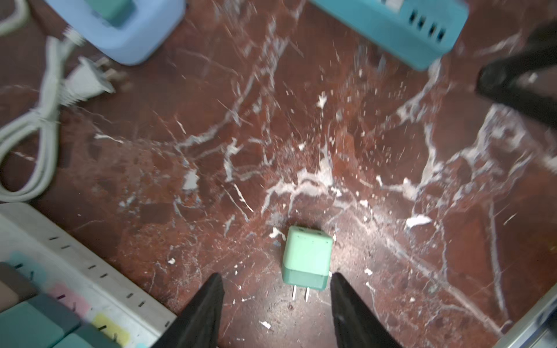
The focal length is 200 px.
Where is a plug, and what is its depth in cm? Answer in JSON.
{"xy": [307, 259], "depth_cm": 17.8}
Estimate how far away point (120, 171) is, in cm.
19.8
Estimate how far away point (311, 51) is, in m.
0.210
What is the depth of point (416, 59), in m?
0.205
